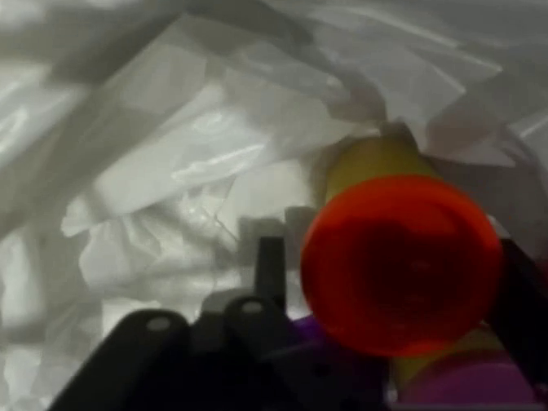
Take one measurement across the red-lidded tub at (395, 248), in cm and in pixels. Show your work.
Real span ~ 4.8 cm
Edge pixels: (322, 325), (457, 189)
Span in pixels = sqrt((457 - 322)**2 + (325 - 189)**2) = 192 px
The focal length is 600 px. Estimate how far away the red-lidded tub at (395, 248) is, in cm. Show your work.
Depth = focal length * real span / span in pixels = 600 * 4.8 / 192 = 15.0 cm
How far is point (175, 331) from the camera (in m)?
0.11
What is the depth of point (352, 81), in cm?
13.3
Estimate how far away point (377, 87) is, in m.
0.13
